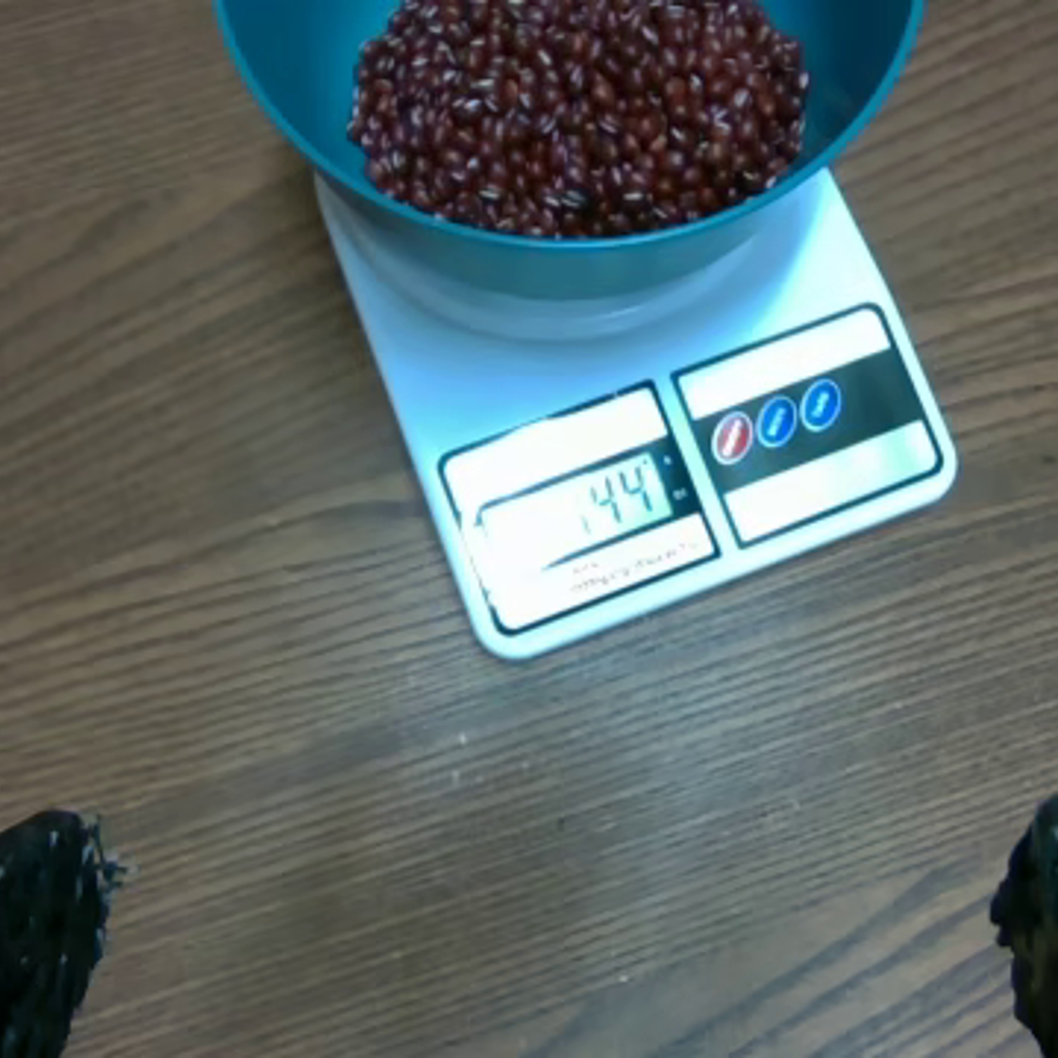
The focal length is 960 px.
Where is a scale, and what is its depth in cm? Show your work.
Location: (659, 436)
Edge pixels: (405, 429), (867, 256)
Size in the image = sqrt((867 - 405)^2 + (429 - 256)^2) = 493 px
Real size: about 15.0 cm
Depth = focal length * real size / size in the image = 960 * 15.0 / 493 = 29.2 cm
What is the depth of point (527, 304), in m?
0.249
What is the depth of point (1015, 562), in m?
0.293
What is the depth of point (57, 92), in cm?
32.8
